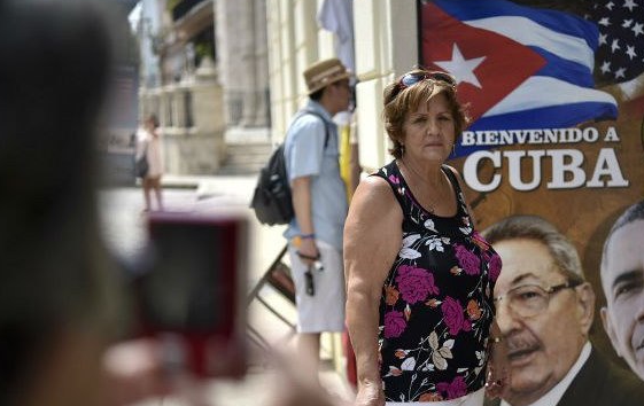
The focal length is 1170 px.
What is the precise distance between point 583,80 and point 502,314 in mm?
920

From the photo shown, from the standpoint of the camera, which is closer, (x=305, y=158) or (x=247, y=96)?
(x=305, y=158)

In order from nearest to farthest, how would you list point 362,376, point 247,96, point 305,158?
1. point 362,376
2. point 305,158
3. point 247,96

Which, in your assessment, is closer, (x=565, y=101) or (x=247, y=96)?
(x=565, y=101)

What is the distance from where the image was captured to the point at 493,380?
147 inches

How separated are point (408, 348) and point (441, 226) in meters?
0.37

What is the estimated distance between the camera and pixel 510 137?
4316 mm

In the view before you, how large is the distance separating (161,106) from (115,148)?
30.7m

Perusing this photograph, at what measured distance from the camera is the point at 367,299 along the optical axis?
11.1 ft

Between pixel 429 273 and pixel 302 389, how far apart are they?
99.9 inches

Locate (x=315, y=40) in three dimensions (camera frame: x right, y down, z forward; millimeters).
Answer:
(-56, -1333, 9631)

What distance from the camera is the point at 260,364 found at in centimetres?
91

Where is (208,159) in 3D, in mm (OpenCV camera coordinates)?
(-2704, -1024, 27947)

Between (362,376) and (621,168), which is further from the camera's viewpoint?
(621,168)

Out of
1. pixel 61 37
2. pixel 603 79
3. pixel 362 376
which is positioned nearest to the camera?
pixel 61 37

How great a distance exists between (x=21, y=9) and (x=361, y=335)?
8.88ft

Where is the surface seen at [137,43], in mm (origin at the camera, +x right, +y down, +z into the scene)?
(-157, -136, 1000)

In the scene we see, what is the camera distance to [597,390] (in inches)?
172

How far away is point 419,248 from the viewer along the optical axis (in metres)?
3.41

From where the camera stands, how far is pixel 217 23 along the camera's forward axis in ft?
140

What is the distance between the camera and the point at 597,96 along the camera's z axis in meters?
4.31

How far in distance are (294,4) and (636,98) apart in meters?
7.11

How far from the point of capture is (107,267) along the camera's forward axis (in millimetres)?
838
